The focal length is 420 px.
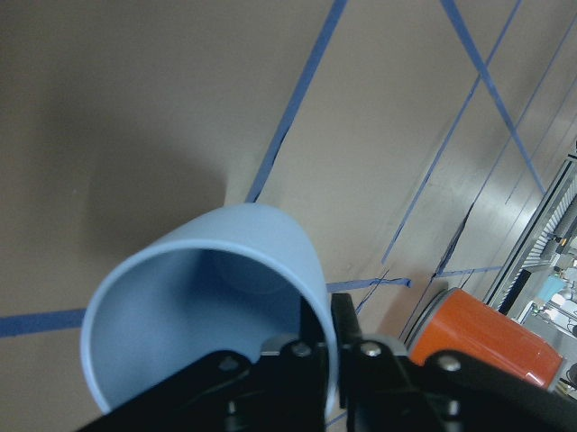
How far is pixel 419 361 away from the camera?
69.0 cm

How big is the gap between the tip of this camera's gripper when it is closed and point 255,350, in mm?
48

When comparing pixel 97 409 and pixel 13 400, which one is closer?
pixel 13 400

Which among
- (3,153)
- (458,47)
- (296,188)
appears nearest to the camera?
(3,153)

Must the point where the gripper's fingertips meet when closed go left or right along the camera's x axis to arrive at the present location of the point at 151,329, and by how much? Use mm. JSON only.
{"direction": "left", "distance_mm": 67}

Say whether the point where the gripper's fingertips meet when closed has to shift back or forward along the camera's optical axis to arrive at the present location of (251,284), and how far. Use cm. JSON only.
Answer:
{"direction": "forward", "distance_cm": 7.1}

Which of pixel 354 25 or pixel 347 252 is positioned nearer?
pixel 354 25

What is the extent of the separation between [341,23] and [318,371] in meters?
0.188

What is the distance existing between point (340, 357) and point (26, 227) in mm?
121

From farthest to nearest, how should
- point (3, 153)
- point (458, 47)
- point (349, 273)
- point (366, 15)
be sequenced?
point (349, 273) > point (458, 47) > point (366, 15) > point (3, 153)

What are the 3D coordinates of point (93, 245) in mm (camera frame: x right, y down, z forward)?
(-86, 13, 178)

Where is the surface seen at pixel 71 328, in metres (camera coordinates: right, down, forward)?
(-0.101, 0.052, 0.189)

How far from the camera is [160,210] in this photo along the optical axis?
19.6cm

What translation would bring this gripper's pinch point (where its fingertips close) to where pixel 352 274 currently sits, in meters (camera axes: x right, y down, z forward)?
(0.042, 0.018, 0.243)

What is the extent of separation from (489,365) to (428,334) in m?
0.615

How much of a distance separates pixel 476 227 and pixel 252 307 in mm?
588

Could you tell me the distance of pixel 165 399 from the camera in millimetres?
93

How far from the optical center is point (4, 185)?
5.57 inches

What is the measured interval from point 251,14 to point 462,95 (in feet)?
0.915

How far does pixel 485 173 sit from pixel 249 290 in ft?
1.544

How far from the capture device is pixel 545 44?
52.1cm

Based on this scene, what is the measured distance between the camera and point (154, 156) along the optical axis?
0.180 metres

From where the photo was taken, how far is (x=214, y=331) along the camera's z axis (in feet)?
0.640

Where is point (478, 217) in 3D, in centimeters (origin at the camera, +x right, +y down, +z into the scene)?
(29.7, 0.4, 68.7)

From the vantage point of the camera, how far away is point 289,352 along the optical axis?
0.110 metres

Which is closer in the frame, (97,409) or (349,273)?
(97,409)

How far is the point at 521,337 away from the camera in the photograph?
24.25 inches
